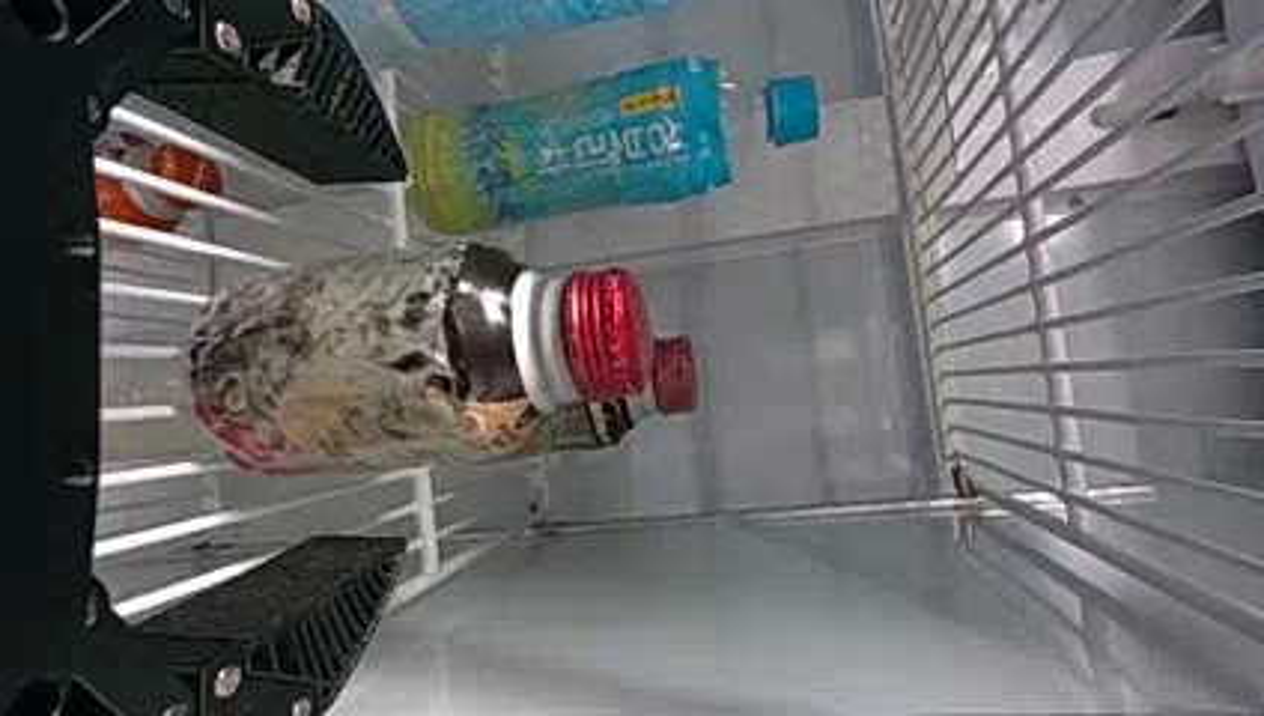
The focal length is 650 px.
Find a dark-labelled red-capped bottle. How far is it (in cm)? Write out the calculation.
Pixel: (392, 359)
Endpoints: (413, 254), (427, 459)
Size in pixels = √((427 − 413)² + (459 − 254)²) = 205 px
True size ≈ 5.8 cm
Depth = focal length × true size / size in pixels = 650 × 5.8 / 205 = 18.4 cm
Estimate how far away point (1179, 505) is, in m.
0.355
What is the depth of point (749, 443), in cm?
45.4
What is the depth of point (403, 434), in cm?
17.8
